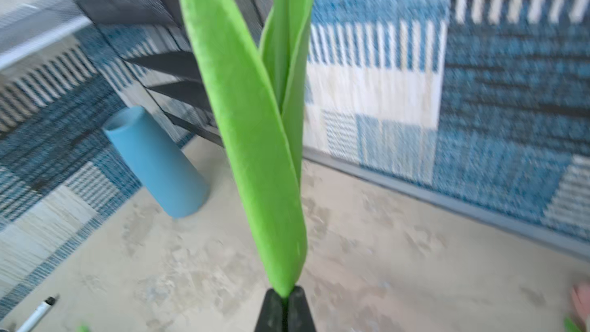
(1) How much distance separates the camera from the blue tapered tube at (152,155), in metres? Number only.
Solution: 0.476
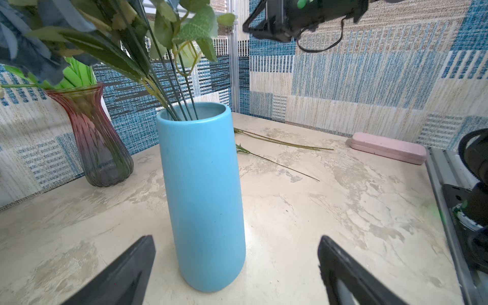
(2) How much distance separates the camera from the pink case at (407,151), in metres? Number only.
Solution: 0.450
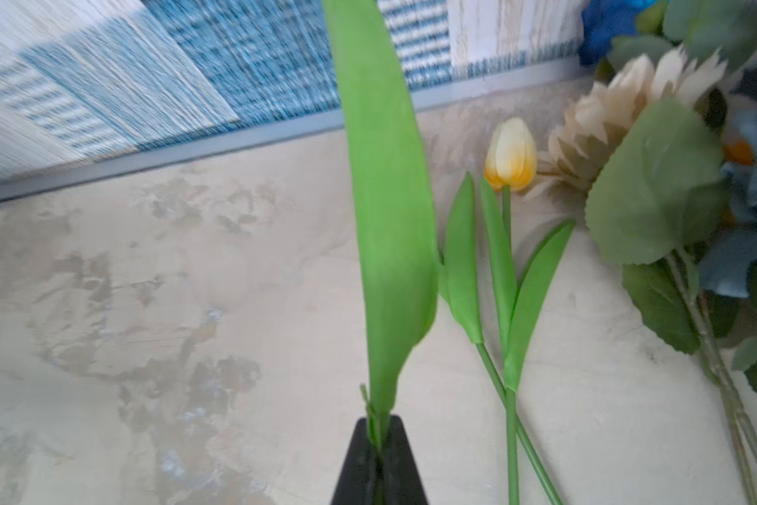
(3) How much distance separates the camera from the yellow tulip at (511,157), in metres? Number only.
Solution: 0.210
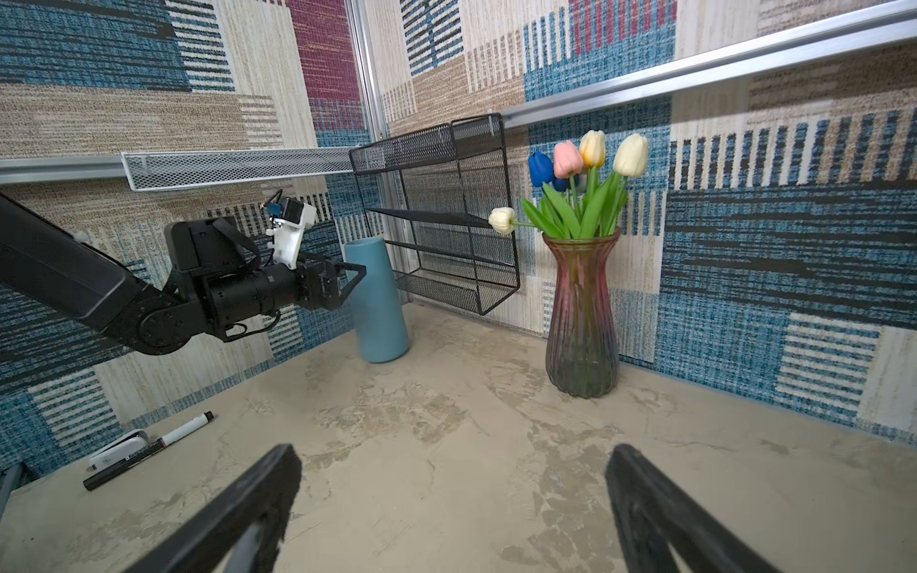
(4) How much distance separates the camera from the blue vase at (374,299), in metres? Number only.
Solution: 0.583
